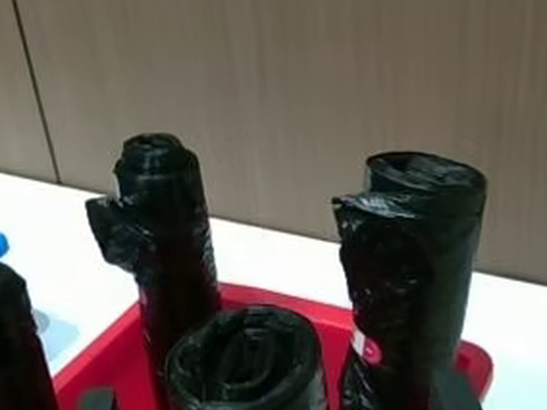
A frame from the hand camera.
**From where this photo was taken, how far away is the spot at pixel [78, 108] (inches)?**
Approximately 25.0 inches.

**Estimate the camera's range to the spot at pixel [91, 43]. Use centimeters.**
59.4 centimeters from the camera.

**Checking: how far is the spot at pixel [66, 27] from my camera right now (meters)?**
Estimated at 0.600 meters.

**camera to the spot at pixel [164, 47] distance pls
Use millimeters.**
Its depth is about 559 millimeters.

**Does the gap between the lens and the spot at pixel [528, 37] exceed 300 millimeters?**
yep

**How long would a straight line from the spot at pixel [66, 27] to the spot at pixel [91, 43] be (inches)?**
Looks like 1.0 inches.

